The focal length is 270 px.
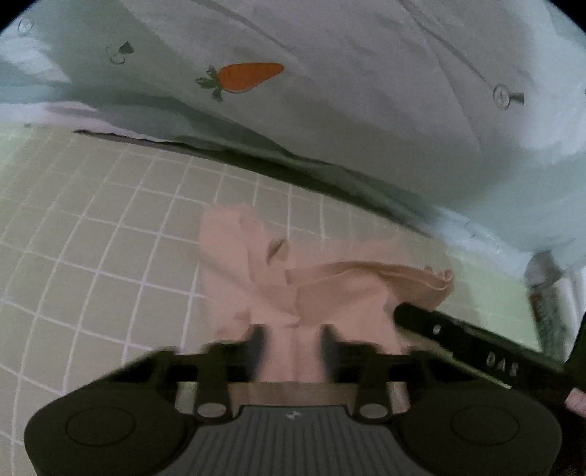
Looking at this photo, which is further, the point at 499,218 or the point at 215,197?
the point at 499,218

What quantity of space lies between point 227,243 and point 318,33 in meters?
0.19

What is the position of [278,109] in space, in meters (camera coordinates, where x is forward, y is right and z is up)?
(0.220, -0.014, 0.142)

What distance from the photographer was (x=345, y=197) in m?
0.33

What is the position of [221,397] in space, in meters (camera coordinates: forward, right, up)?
(0.064, -0.019, -0.035)

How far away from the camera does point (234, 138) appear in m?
0.27

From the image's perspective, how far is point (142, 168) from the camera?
9.08 inches

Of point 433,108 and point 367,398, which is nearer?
point 367,398

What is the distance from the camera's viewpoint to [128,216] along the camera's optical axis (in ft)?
0.65

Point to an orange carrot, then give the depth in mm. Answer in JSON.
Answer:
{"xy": [242, 77], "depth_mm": 189}

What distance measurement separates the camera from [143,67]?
17.4cm

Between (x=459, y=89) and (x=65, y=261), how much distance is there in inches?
14.97

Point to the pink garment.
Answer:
(249, 264)

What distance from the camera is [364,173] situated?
29.7 centimetres

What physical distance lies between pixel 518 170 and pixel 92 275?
0.48m

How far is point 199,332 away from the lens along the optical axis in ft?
0.58

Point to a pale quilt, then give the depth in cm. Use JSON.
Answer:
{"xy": [366, 92], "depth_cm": 20.2}

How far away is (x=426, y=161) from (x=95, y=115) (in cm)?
40.0

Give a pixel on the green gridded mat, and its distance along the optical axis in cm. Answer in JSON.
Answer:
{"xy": [92, 256], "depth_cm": 16.7}

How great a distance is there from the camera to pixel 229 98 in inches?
8.12

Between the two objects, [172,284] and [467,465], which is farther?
[172,284]
